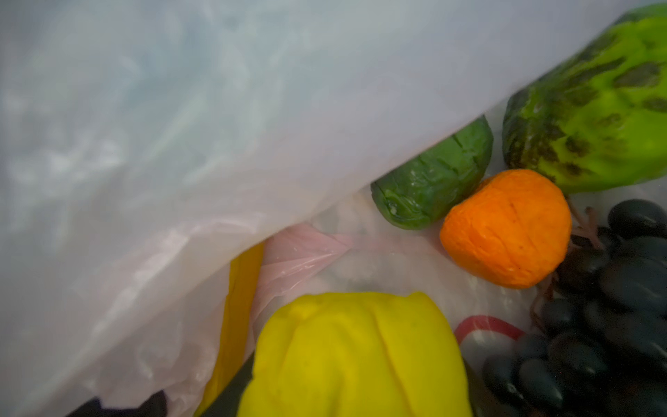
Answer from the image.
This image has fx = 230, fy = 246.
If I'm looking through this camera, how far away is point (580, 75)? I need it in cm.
10.2 centimetres

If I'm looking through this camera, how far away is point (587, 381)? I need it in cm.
8.7 centimetres

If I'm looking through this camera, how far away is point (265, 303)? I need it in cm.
15.2 centimetres

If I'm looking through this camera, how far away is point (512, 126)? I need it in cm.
12.9 centimetres

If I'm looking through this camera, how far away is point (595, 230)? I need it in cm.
11.8 centimetres

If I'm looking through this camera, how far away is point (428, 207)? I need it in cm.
11.5 centimetres

